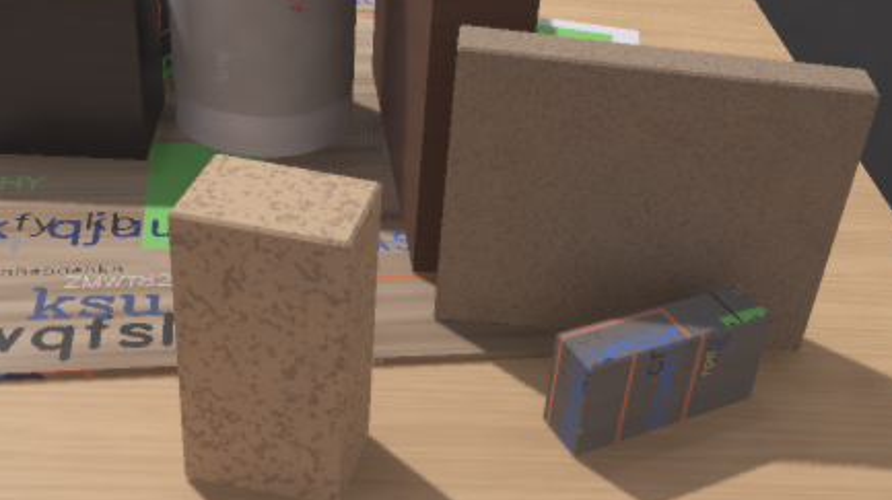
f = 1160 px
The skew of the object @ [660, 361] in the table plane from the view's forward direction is 60 deg.
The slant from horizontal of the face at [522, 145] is 90 deg.
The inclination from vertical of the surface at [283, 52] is 0 deg.
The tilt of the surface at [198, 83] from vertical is 0 deg.
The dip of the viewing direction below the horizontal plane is 34 deg.
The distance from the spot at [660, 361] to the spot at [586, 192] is 4.9 cm.
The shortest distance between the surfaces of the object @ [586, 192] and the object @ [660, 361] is 0.7 cm.
